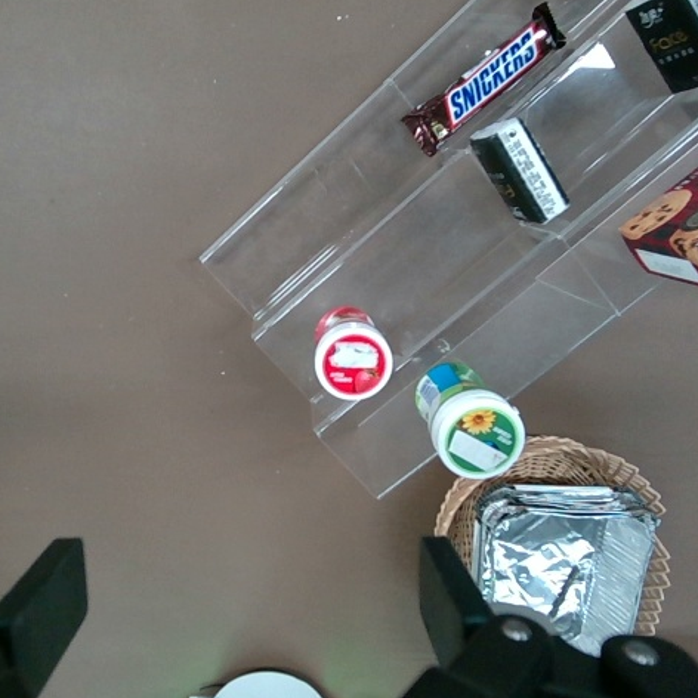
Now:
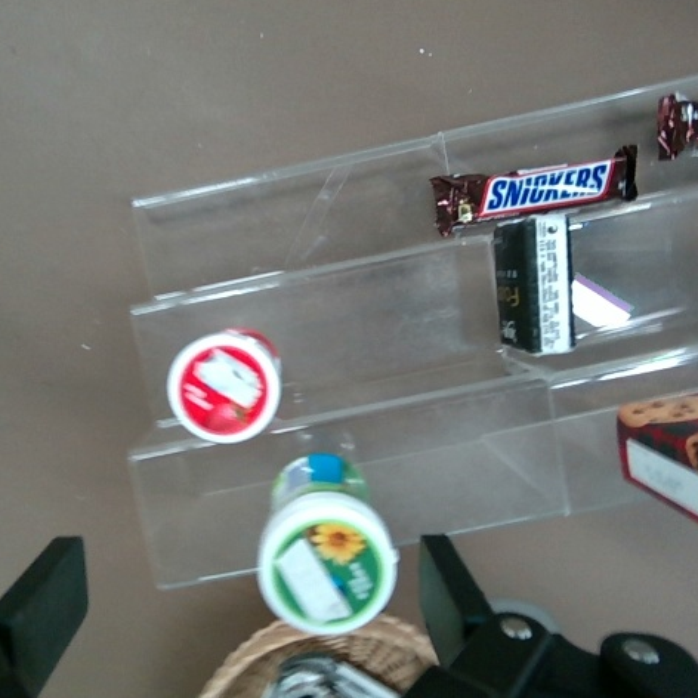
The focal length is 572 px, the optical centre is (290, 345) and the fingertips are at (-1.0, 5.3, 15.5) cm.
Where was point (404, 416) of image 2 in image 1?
[475, 313]
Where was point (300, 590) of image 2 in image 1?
[471, 457]
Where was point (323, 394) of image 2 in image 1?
[410, 320]
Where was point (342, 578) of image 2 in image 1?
[492, 439]
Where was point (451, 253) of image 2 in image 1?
[446, 173]
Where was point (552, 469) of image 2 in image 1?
[594, 292]
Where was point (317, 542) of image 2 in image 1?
[466, 427]
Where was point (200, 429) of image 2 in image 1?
[352, 395]
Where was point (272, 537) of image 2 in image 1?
[439, 438]
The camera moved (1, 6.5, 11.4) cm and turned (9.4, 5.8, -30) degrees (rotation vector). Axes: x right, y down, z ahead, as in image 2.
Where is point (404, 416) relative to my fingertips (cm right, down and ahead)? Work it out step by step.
Same point in image 1: (475, 313)
Lens distortion: small
With the camera's turn undone = (475, 313) rotated by (-9.4, -5.8, 30) degrees = (385, 484)
Parallax in y = 484 - 416 = 68 px
Pixels from centre = 484 - 345 = 139 px
Depth = (focal length * move down - pixels from centre * move ahead) / parallax = (572 * 6.5 - 139 * 11.4) / 68 = (3718 - 1584.6) / 68 = 2133.4 / 68 = 31.4 cm
Right of the camera = (x - centre x) * depth / focal length = (404 - 290) * 31.4 / 572 = 6.3 cm
Down from the camera = (y - centre y) * depth / focal length = (416 - 345) * 31.4 / 572 = 3.9 cm
Offset = (right, down, depth) - fingertips = (6.3, 3.9, 31.4) - (-1.0, 5.3, 15.5) = (7.3, -1.4, 15.9) cm
If I closed now, would that point be between the fingertips? no
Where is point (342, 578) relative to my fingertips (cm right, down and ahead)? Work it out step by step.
Same point in image 1: (492, 439)
Lens distortion: small
With the camera's turn undone = (492, 439) rotated by (-9.4, -5.8, 30) degrees = (341, 609)
Parallax in y = 609 - 578 = 31 px
Pixels from centre = 609 - 345 = 264 px
Depth = (focal length * move down - pixels from centre * move ahead) / parallax = (572 * 6.5 - 264 * 11.4) / 31 = (3718 - 3009.6) / 31 = 708.4 / 31 = 22.9 cm
Right of the camera = (x - centre x) * depth / focal length = (342 - 290) * 22.9 / 572 = 2.1 cm
Down from the camera = (y - centre y) * depth / focal length = (578 - 345) * 22.9 / 572 = 9.3 cm
Offset = (right, down, depth) - fingertips = (2.1, 9.3, 22.9) - (-1.0, 5.3, 15.5) = (3.1, 4.0, 7.4) cm
If I closed now, would that point be between the fingertips? no
